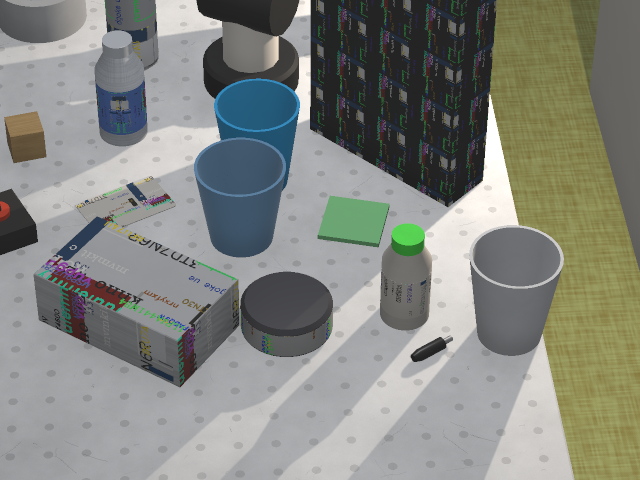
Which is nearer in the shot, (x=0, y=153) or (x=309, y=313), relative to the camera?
(x=309, y=313)

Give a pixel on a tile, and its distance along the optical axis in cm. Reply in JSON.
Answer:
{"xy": [353, 221], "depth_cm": 199.6}

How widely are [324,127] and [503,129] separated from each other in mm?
1287

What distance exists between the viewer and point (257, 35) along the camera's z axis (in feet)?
6.866

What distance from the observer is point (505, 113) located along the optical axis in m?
3.372

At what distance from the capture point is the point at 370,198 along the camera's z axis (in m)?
2.029

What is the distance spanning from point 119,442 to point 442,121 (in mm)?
447

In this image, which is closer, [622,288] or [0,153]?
[0,153]

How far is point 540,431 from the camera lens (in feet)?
5.897

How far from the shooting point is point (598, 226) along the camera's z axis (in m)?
3.164

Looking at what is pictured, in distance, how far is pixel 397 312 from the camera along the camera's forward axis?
1.877 metres

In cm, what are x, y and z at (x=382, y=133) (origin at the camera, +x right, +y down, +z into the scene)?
(6.2, -10.6, 203.0)

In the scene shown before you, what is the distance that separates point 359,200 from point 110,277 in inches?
11.48

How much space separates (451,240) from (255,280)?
21.2 centimetres

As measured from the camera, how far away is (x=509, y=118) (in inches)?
132.38

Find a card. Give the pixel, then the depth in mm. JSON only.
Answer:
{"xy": [128, 203], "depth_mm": 2020}

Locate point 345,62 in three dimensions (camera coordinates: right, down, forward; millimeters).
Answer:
(25, -175, 2013)

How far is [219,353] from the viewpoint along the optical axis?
186.6 centimetres
